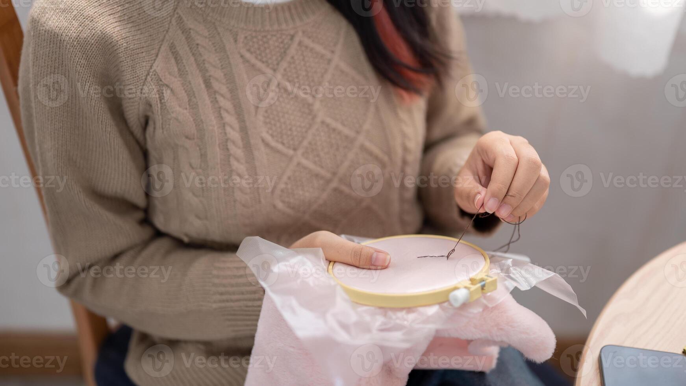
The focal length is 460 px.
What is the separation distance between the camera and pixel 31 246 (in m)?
1.15

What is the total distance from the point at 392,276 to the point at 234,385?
13.5 inches

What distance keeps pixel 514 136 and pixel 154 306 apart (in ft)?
1.74

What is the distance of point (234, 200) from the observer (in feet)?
2.14

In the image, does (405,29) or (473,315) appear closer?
(473,315)

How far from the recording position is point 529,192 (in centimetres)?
51

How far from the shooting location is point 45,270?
119 cm

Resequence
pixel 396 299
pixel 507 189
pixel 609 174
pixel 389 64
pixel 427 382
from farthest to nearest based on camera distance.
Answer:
pixel 609 174 → pixel 389 64 → pixel 427 382 → pixel 507 189 → pixel 396 299

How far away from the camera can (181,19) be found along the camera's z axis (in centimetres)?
60

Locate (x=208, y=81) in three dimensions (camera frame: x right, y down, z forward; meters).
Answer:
(-0.18, -0.15, 0.61)

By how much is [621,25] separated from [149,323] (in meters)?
1.01

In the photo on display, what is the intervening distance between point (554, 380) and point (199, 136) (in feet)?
2.73

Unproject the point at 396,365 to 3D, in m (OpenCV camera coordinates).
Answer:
(0.05, 0.17, 0.45)

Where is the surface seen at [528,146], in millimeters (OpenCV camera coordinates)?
(210, -52, 518)

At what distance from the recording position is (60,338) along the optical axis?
4.27 ft

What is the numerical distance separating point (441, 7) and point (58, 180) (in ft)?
2.09

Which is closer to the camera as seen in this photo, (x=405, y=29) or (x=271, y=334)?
(x=271, y=334)

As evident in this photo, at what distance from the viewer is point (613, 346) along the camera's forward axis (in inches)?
18.9

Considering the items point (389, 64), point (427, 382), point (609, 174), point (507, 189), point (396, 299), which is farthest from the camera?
point (609, 174)

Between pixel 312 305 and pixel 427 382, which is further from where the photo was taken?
pixel 427 382

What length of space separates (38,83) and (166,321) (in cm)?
35

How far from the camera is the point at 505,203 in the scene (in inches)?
19.8

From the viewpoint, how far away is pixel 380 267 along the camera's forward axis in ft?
1.58
